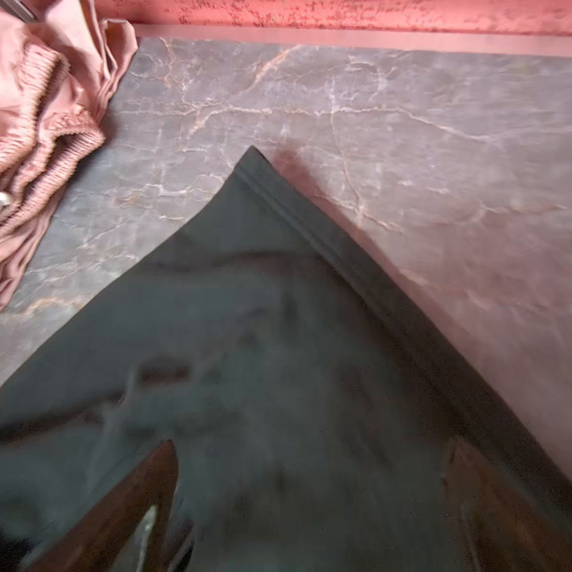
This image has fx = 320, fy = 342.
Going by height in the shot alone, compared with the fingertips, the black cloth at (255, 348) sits higher.
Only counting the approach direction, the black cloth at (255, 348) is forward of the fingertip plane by 0.090m.
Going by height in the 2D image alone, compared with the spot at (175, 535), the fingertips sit higher.
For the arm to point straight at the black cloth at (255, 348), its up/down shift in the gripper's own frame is 0.032m down.
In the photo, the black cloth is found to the left of the gripper.
